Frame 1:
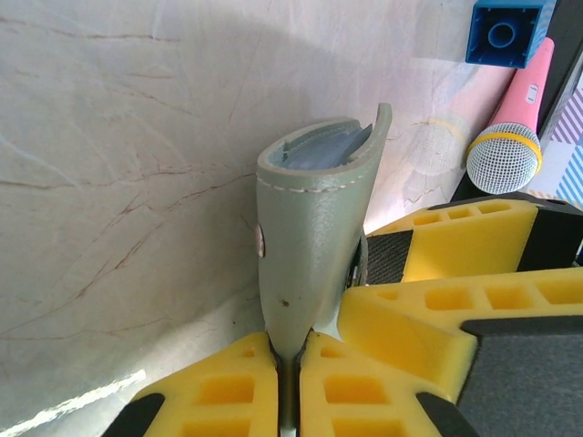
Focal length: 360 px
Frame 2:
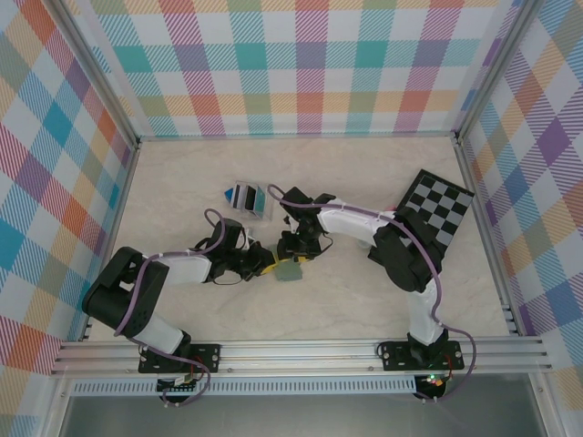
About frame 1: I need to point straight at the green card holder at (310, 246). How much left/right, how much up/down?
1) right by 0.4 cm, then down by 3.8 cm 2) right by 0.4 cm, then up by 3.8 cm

2)

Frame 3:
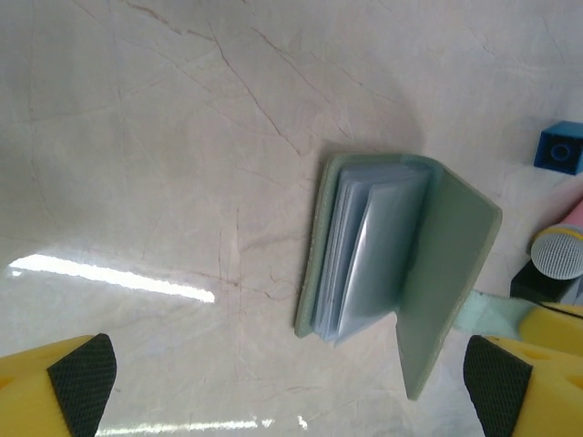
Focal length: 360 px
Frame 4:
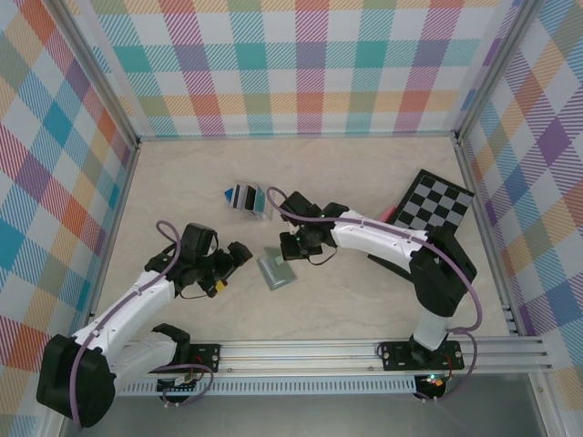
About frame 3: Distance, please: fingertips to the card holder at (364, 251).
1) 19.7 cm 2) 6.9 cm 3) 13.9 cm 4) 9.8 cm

4)

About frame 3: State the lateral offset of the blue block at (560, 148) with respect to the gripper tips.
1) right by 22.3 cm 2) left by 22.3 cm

1)

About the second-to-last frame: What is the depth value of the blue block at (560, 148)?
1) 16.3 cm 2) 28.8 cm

2)

